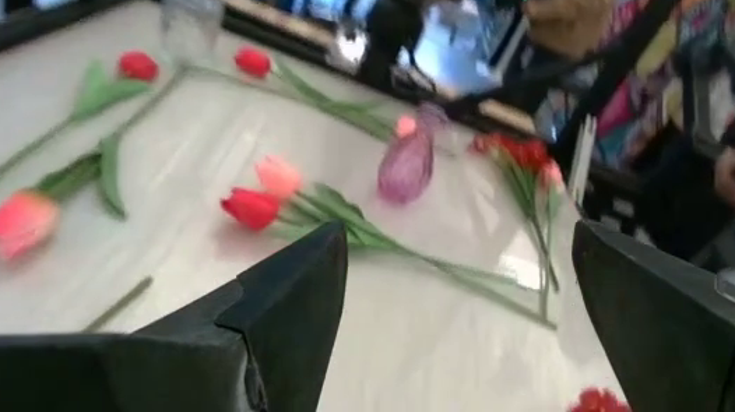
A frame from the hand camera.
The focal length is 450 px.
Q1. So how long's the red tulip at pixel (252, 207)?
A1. Approx. 45 mm

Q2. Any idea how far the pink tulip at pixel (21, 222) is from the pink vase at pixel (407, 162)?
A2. Approx. 321 mm

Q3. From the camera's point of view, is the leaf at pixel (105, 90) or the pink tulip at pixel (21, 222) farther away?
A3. The leaf

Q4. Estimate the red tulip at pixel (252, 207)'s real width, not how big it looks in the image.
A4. Approx. 29 mm

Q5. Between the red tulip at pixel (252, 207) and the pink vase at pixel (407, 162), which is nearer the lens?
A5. The red tulip

